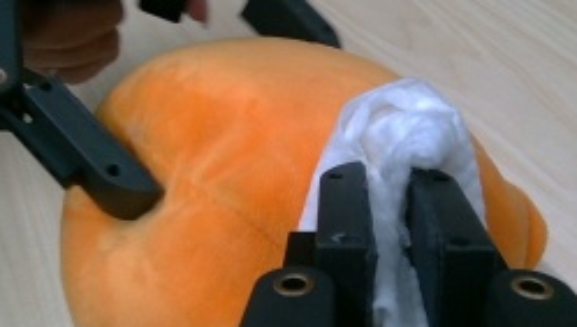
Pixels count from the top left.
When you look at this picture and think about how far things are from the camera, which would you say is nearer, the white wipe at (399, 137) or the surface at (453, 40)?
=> the white wipe at (399, 137)
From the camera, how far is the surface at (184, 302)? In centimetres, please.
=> around 9.8 centimetres
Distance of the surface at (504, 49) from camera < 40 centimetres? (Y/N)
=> Y
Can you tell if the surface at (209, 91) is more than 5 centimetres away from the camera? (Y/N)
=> Y
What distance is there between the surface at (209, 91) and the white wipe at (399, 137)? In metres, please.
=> around 0.047 metres
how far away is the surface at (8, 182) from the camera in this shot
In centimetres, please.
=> around 27.0 centimetres
